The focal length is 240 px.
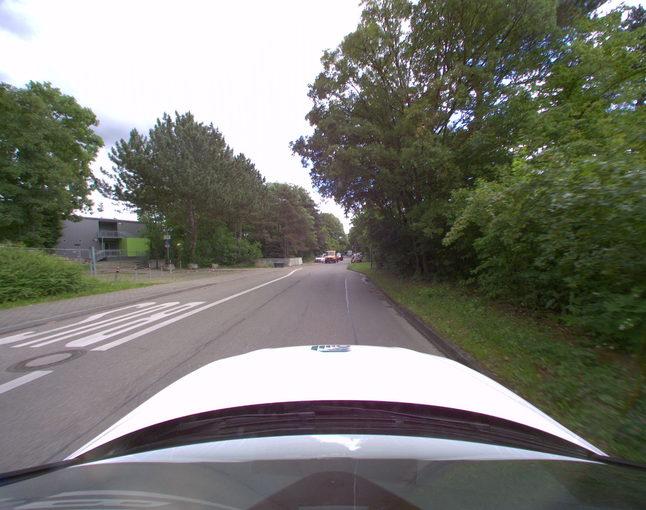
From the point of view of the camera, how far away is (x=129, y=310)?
704 cm

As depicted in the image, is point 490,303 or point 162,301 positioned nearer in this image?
point 490,303

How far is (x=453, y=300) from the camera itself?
5.80 metres

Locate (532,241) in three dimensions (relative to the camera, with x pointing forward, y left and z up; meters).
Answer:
(4.00, -3.38, 0.19)

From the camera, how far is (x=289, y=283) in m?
13.1

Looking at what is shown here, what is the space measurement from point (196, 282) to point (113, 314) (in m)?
7.58

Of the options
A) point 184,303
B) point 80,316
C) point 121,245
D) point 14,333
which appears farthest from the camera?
point 121,245

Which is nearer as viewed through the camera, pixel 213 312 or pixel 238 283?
pixel 213 312

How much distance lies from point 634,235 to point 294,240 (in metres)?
34.5

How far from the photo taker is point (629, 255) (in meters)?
2.94

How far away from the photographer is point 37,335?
4.89 metres

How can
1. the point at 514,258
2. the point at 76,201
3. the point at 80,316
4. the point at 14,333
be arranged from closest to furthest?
the point at 514,258 < the point at 14,333 < the point at 80,316 < the point at 76,201

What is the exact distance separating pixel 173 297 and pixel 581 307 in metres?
10.9

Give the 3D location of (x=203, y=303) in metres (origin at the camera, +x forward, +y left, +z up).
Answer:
(7.81, 4.01, -1.59)

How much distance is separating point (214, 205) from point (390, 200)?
14518 mm

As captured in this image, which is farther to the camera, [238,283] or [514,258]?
[238,283]

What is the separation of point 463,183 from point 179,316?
8.17m

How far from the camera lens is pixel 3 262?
794cm

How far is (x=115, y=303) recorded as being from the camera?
762cm

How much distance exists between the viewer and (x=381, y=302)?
7.59 m

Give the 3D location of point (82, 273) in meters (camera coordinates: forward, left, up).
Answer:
(9.66, 9.78, -0.77)

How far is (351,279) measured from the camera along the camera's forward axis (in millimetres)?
14540

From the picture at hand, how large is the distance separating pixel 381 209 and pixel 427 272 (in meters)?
6.70
